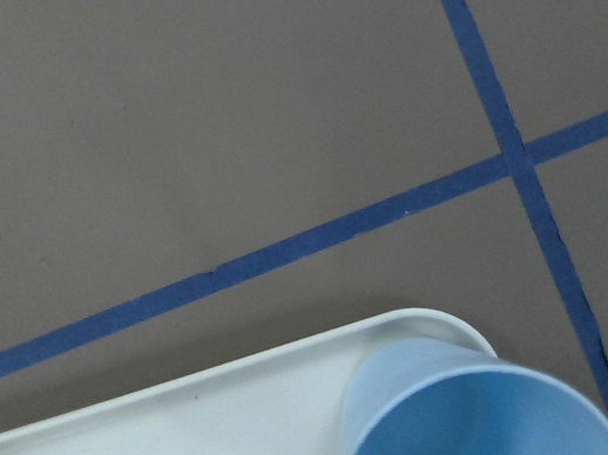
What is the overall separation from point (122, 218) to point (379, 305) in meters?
0.112

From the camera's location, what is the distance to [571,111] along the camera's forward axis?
0.743 ft

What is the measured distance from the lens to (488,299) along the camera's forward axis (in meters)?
0.226

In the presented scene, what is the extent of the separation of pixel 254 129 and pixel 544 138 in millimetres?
120

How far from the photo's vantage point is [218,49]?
0.224m

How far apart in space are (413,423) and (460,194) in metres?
0.095

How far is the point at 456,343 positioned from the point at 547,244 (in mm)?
55

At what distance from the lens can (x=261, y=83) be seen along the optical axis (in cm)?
22.4

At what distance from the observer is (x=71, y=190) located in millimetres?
223

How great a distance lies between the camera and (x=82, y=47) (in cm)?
22.3

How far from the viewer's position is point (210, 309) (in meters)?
0.224

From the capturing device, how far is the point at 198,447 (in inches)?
8.70

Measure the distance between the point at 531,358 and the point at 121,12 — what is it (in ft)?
0.725

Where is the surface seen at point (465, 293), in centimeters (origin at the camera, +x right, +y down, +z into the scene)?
(6.6, 2.7, 22.5)

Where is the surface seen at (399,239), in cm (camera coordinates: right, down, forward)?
(3.9, 0.5, 22.5)

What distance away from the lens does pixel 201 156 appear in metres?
0.224

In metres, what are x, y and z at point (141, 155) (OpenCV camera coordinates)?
(-0.067, -0.030, 0.224)

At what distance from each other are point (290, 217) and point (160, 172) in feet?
0.187
